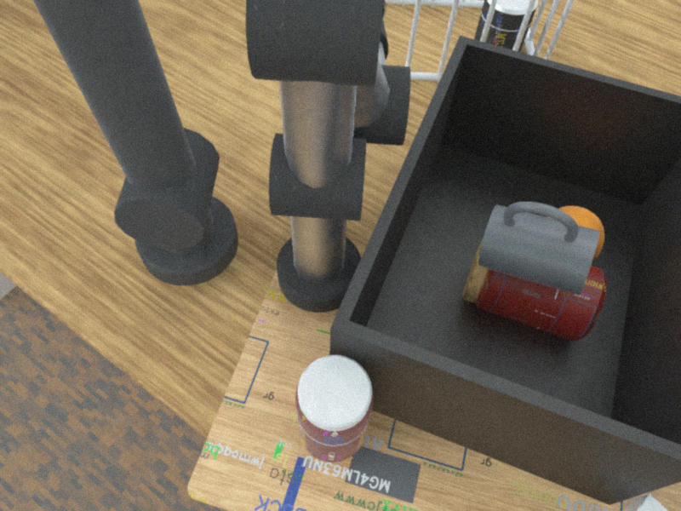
(1) I'd like to know the distance between the mug at (539, 246) and the jar at (334, 407). [centimeters] Answer in a sentence.
Solution: A string stretched from the mug at (539, 246) to the jar at (334, 407) would measure 24.2cm.
(2) I'd like to know the distance between the surface at (466, 361) and the surface at (505, 427). [centimeters] Answer in a sentence.
Solution: A string stretched from the surface at (466, 361) to the surface at (505, 427) would measure 13.7cm.
(3) I'd like to know the distance between the surface at (105, 209) and the surface at (357, 205). [centimeters] Answer in a sentence.
Solution: A string stretched from the surface at (105, 209) to the surface at (357, 205) would measure 39.1cm.
(4) I'd like to know the distance between the surface at (127, 298) and the surface at (316, 265). [centimeters] Answer in a sentence.
Solution: A string stretched from the surface at (127, 298) to the surface at (316, 265) would measure 23.4cm.
(5) checking depth order, the jar at (334, 407) or the surface at (105, 209) nearer the camera? Answer in a sentence.
Solution: In the depth comparison of the jar at (334, 407) and the surface at (105, 209), the closer one is the jar at (334, 407).
(6) How do the surface at (466, 361) and the surface at (512, 211) compare, which is closer to the camera? Answer in a sentence.
Solution: Of the surface at (512, 211) and the surface at (466, 361), the one nearer the lens is the surface at (512, 211).
